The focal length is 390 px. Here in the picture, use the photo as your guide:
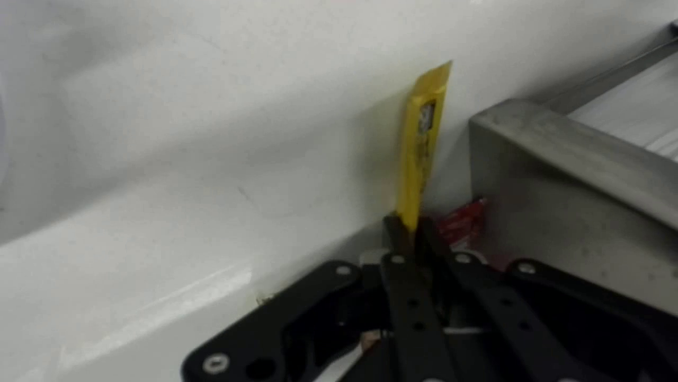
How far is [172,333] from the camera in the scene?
0.514ft

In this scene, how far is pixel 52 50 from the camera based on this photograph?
97 millimetres

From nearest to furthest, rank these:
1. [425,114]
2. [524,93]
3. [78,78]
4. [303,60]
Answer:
[78,78]
[303,60]
[425,114]
[524,93]

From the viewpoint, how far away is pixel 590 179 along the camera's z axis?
12.5 cm

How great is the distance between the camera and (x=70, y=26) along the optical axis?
96mm

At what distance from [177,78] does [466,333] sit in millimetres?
104

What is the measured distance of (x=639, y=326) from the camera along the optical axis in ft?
0.311

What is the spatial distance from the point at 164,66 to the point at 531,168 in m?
0.129

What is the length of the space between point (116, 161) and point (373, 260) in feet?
0.303

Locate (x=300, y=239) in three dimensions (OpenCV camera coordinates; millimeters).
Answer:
(-17, 19, 159)

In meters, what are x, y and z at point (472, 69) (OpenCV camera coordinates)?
(0.051, -0.048, 0.152)

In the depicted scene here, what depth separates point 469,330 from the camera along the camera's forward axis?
0.322 ft

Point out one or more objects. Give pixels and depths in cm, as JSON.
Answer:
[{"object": "narrow yellow packet", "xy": [420, 143], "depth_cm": 15.0}, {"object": "red packet", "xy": [462, 220], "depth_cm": 18.9}, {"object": "napkin holder", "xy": [561, 164], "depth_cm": 13.3}]

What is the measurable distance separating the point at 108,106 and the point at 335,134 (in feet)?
0.232

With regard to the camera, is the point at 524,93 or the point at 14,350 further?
the point at 524,93

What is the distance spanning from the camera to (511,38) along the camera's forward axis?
5.96 inches

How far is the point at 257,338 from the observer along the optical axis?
9.2 centimetres

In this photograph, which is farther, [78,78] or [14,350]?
[14,350]
